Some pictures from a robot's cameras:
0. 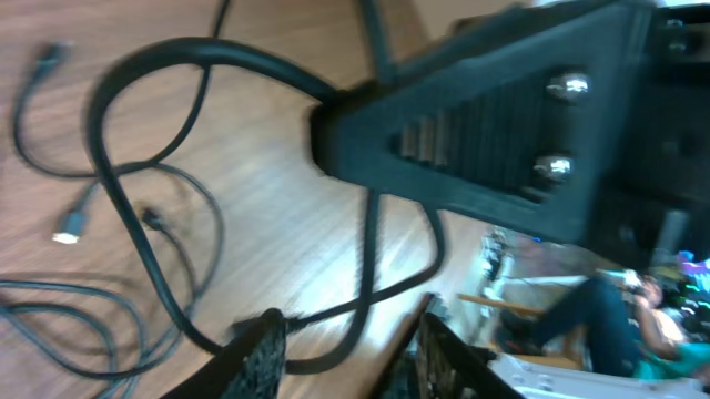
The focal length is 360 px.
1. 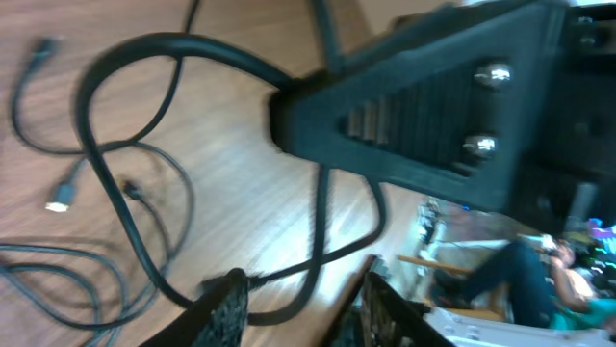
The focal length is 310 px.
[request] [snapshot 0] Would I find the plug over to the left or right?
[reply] left
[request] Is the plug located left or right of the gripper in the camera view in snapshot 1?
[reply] left
